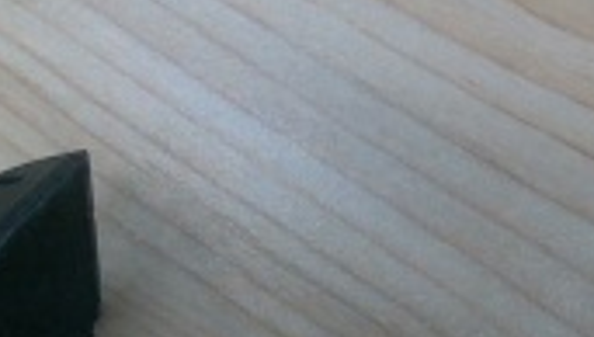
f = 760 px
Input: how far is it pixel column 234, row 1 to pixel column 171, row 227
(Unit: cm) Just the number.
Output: 4.1
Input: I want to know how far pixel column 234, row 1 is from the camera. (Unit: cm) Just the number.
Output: 12.6
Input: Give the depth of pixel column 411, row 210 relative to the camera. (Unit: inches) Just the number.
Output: 4.3
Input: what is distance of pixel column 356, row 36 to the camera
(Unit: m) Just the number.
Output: 0.122
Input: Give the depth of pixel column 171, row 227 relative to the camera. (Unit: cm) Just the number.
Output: 10.8
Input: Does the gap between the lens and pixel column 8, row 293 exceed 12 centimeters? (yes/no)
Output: no
